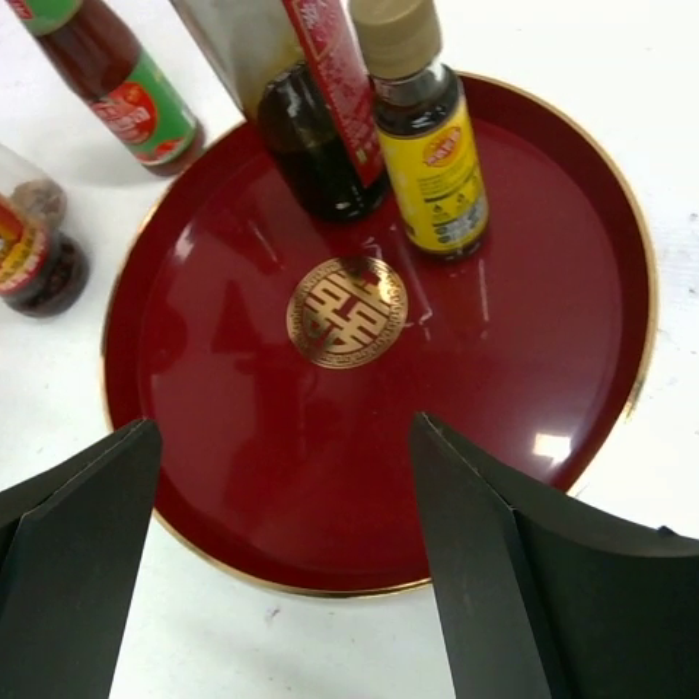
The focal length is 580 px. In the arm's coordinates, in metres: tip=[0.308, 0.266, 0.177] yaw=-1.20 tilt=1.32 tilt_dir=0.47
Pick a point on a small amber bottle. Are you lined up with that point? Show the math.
Small amber bottle: pixel (421, 109)
Spot straight below the gripper: (408, 514)
Error right in the picture: about 0.043 m
Error up in the picture: about 0.132 m
Picture right, in the arm's axes = (cos(yaw), sin(yaw)) = (cos(-1.20), sin(-1.20)) = (0.362, -0.932)
Picture up, in the arm's axes = (-sin(yaw), cos(yaw)) = (0.932, 0.362)
Move = error right * picture right + error up * picture up = 0.043 * (0.362, -0.932) + 0.132 * (0.932, 0.362) = (0.139, 0.008) m
Target = tip + move = (0.308, 0.266) + (0.139, 0.008) = (0.447, 0.274) m
Length of the move = sqrt(0.139^2 + 0.008^2) = 0.139 m
Lined up (within 0.02 m)? 0.139 >= 0.02, so no
